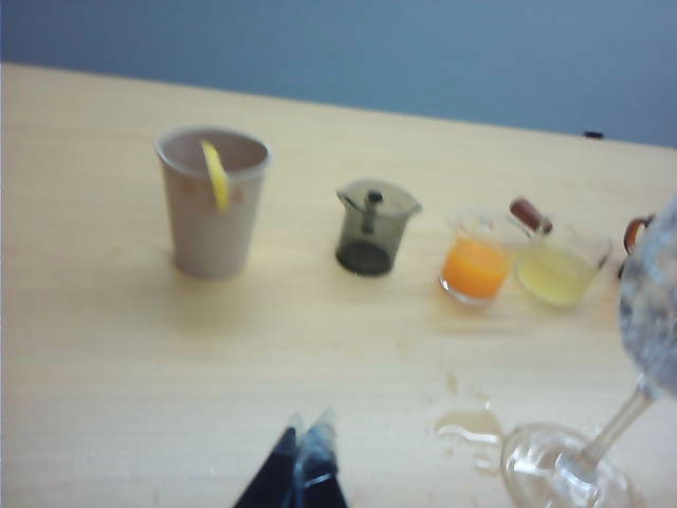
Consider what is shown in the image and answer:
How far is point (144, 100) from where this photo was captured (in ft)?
1.969

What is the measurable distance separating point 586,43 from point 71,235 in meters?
2.035

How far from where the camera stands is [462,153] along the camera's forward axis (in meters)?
0.653

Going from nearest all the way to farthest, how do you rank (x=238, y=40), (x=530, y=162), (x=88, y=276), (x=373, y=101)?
1. (x=88, y=276)
2. (x=530, y=162)
3. (x=238, y=40)
4. (x=373, y=101)

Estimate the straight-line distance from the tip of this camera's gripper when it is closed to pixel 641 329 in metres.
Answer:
0.164

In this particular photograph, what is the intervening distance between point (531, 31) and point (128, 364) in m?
1.921

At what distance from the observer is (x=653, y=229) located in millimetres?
194

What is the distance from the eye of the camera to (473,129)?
74.5 cm

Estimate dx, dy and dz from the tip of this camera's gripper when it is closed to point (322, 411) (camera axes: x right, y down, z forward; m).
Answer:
(-0.005, 0.053, 0.184)

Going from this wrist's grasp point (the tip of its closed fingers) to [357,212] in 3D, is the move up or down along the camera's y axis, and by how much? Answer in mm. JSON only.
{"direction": "up", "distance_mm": 71}

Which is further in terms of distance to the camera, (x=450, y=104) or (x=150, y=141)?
(x=450, y=104)

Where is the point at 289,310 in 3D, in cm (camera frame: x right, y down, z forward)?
(-4.2, 4.0, 34.3)

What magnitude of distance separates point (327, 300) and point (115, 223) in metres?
0.182

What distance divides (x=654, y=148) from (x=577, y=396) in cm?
69.7

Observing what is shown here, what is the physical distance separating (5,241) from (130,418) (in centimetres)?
18.6

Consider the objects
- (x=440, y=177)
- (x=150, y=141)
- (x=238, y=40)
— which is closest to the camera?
(x=150, y=141)

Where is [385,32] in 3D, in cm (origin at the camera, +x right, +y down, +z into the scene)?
(13.2, -77.2, 166.9)

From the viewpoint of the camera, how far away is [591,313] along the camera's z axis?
1.343 feet

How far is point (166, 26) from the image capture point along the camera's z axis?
152.9cm

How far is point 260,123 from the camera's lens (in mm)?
608

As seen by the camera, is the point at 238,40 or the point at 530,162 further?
the point at 238,40

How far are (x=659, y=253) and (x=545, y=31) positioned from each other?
1907 millimetres

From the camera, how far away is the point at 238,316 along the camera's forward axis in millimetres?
328

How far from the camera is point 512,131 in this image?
772mm

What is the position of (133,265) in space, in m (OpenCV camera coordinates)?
(-0.156, 0.007, 0.351)

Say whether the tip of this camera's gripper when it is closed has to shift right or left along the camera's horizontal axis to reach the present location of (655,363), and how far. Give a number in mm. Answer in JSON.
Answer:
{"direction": "right", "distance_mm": 131}
